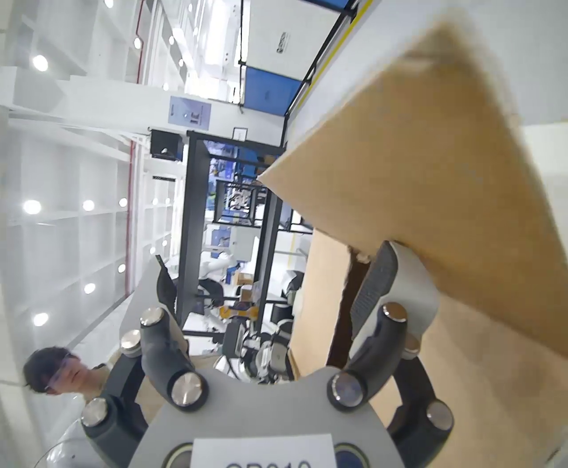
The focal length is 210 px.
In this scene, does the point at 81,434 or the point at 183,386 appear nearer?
the point at 183,386

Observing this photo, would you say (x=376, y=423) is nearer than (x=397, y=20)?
Yes

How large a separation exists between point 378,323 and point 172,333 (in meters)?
0.071

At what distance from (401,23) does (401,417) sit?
7.106 feet

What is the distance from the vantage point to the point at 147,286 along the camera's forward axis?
0.092 metres

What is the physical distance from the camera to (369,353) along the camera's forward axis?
0.064m

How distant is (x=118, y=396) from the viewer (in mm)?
64

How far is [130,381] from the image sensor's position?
0.070 meters

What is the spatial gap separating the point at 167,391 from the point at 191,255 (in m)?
0.833

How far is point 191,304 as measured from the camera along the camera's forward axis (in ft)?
3.047

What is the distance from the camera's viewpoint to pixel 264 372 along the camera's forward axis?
42.4cm

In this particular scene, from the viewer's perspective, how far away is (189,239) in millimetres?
783

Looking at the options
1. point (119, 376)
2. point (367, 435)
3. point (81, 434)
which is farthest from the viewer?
point (81, 434)

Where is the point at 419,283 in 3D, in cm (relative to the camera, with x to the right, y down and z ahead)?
(5.1, 1.9, 7.7)

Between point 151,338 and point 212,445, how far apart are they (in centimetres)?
3.7

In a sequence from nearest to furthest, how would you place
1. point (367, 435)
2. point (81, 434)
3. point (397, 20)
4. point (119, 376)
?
point (367, 435)
point (119, 376)
point (81, 434)
point (397, 20)

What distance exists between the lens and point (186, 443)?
0.047 m

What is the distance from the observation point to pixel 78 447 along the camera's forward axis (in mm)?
384

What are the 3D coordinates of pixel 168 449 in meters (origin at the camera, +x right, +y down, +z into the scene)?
(-0.025, 0.050, 0.046)

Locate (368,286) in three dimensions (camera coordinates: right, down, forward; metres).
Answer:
(0.039, 0.024, 0.093)

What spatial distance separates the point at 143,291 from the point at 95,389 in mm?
1149
